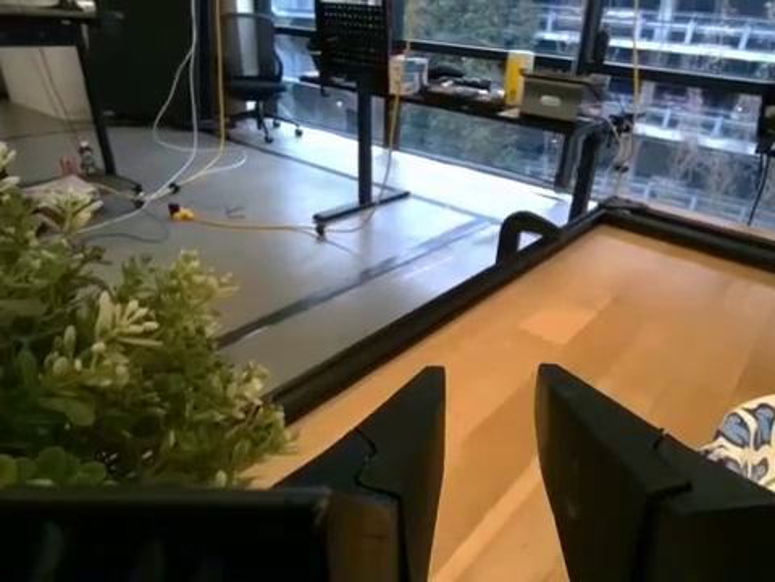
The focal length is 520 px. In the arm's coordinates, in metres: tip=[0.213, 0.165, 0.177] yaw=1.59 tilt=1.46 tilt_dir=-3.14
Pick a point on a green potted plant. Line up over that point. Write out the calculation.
Green potted plant: at (86, 393)
Spot straight below the gripper: below the image
Error right in the image ≈ -0.111 m
Error up in the image ≈ 0.032 m
Image right, in the arm's axes = (cos(yaw), sin(yaw)) = (cos(1.59), sin(1.59)) = (-0.019, 1.000)
Image up, in the arm's axes = (-sin(yaw), cos(yaw)) = (-1.000, -0.019)
Move = error right · image right + error up · image up = -0.111 · (-0.019, 1.000) + 0.032 · (-1.000, -0.019) = (-0.030, -0.112) m
Target = tip + move = (0.213, 0.165) + (-0.030, -0.112) = (0.183, 0.053) m
Length of the move = √((-0.030)² + (-0.112)²) = 0.116 m
Lined up already (within 0.02 m)? 0.116 ≥ 0.02, so no
